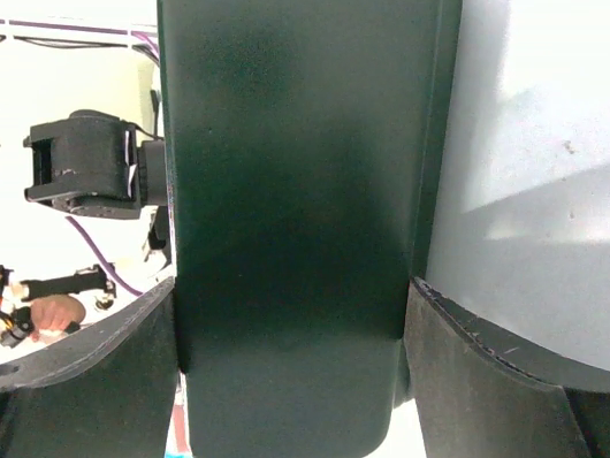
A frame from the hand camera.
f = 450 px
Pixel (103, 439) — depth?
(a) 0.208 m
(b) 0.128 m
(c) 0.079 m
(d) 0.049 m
(c) 0.079 m
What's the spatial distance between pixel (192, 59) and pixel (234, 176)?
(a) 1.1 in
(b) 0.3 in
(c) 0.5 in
(a) 1.1 in
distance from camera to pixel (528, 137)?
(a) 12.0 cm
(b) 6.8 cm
(a) 12.0 cm
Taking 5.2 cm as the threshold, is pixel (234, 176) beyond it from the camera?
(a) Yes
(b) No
(a) Yes
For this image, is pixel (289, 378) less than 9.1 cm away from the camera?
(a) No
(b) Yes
(a) No
